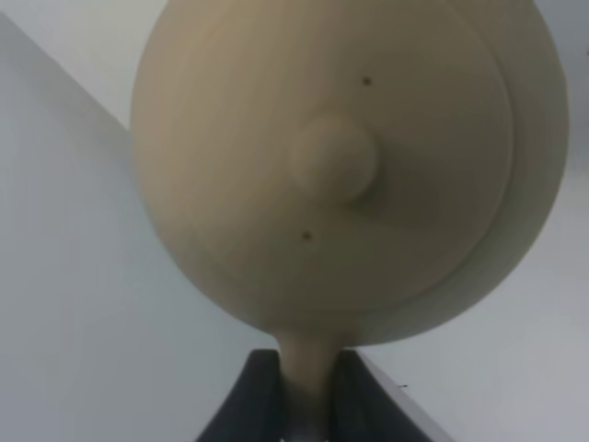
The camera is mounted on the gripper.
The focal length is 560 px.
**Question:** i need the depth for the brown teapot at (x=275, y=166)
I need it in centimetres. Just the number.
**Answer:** 8.0

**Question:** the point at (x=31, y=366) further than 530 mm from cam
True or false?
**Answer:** false

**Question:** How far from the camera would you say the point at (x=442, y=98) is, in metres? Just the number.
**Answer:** 0.080

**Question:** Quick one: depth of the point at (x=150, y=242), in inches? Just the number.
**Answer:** 14.0

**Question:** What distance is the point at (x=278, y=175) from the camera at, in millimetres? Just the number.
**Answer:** 80

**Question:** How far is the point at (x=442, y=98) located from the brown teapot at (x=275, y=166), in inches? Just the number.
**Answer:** 1.0

